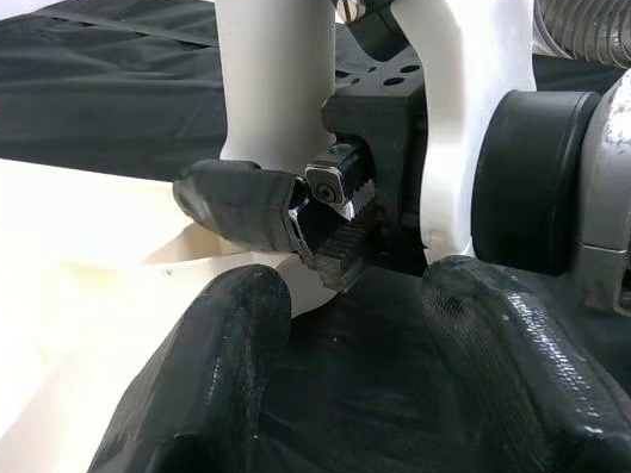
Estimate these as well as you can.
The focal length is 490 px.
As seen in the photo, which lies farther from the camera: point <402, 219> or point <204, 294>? That would be point <402, 219>.
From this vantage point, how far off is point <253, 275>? Roughly 9.0 cm.
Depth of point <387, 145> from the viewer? It's about 11.3 cm away.
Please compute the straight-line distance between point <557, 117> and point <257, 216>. roughly 7.3 cm
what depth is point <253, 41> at Approximately 13.6 cm.
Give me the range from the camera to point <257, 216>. Close to 12.6 cm.
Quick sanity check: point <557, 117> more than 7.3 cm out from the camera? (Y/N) Y.
